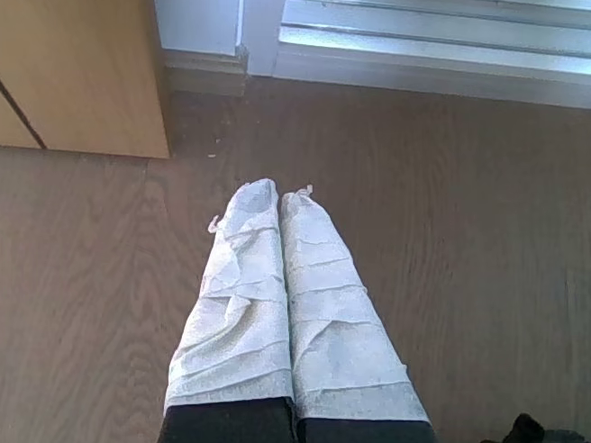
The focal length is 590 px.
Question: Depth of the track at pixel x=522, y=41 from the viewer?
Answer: 78.9 cm.

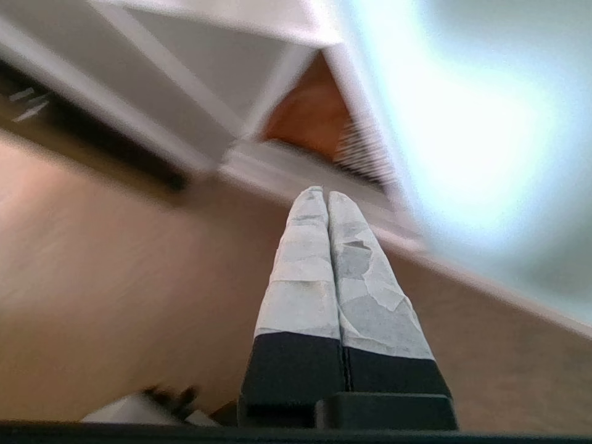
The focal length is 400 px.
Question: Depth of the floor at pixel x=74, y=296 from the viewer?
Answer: 111.1 cm.

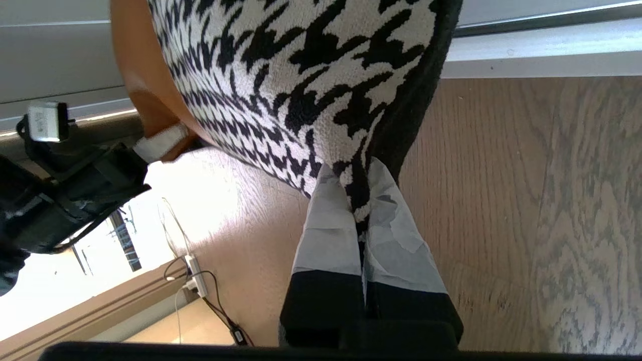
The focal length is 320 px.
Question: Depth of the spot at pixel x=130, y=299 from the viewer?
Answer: 143.2 cm.

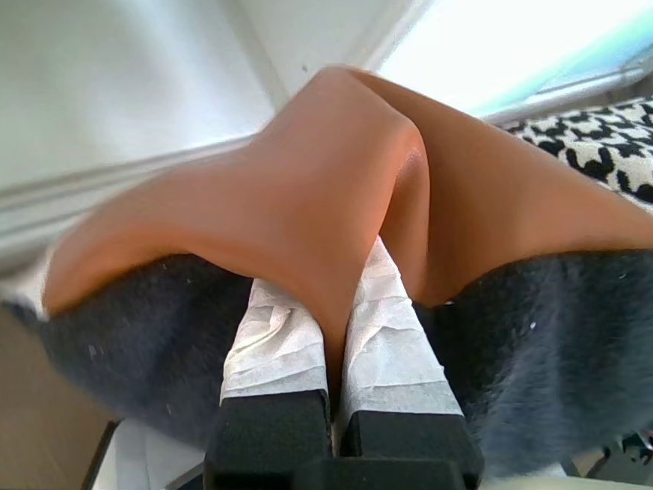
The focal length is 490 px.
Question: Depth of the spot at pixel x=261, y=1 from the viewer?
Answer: 101.5 cm.

